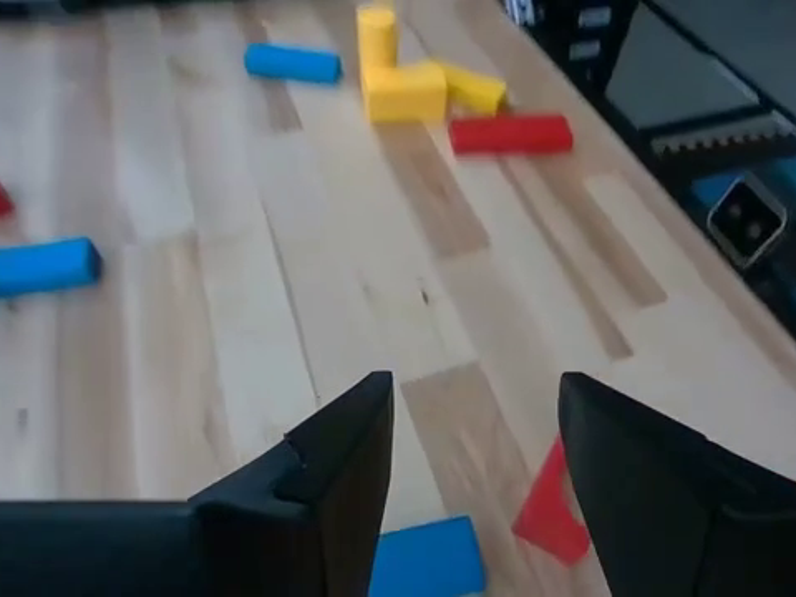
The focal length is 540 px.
- From this camera angle, which side of the blue block at pixel column 272, row 60 should you search to find the yellow block at pixel column 405, row 92: left or right?
A) right
B) left
- A
- From this camera angle, which side of the blue block at pixel column 272, row 60 should you search to find the yellow block at pixel column 405, row 92: left or right?
A) left
B) right
- B
